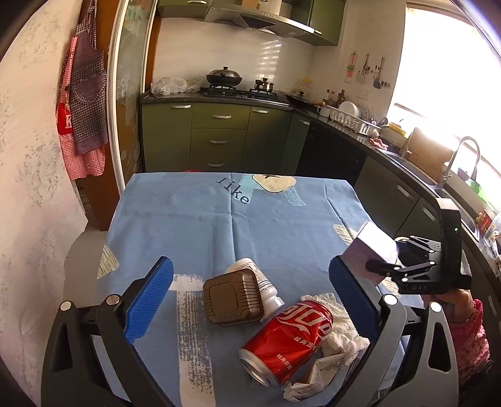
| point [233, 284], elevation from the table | 6.1 cm. |
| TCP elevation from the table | 15.0 cm. |
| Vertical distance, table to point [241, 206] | 0.0 cm. |
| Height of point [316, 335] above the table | 6.6 cm. |
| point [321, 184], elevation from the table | 1.8 cm. |
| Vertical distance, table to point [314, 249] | 0.0 cm. |
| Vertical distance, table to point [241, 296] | 6.0 cm. |
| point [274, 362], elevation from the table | 6.5 cm. |
